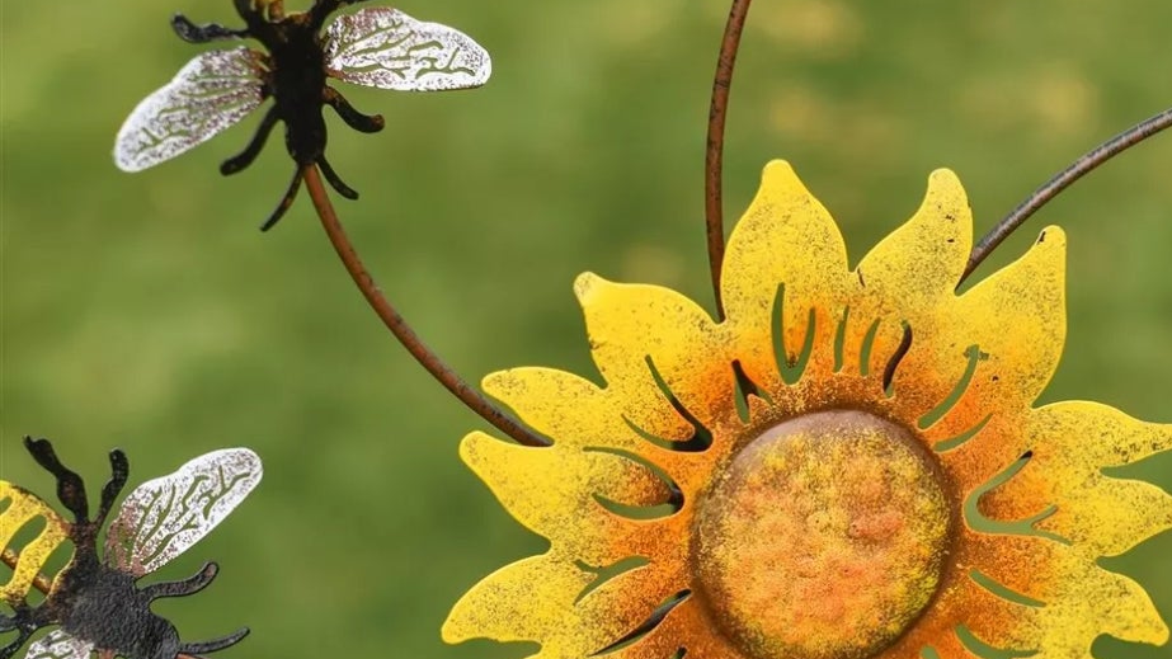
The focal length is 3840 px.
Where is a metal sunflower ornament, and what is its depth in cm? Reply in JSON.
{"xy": [818, 542], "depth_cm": 110.1}
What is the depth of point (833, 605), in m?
1.107
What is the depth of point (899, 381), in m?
1.110
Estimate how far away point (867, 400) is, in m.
1.109
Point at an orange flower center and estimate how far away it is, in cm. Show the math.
Position in the image: (823, 539)
Opposite edges: (730, 638), (916, 439)
Apparent size = √((916 - 730)² + (638 - 439)²) = 272 px
Real size ≈ 7.8 cm
Depth = focal length × real size / apparent size = 3840 × 7.8 / 272 = 110.1 cm
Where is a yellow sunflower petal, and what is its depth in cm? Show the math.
Position in the image: (785, 264)
Opposite edges: (754, 376), (789, 164)
Apparent size = √((789 - 754)² + (376 - 164)²) = 215 px
Real size ≈ 6.1 cm
Depth = focal length × real size / apparent size = 3840 × 6.1 / 215 = 108.9 cm
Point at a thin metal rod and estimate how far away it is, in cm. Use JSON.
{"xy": [726, 85], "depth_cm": 111.8}
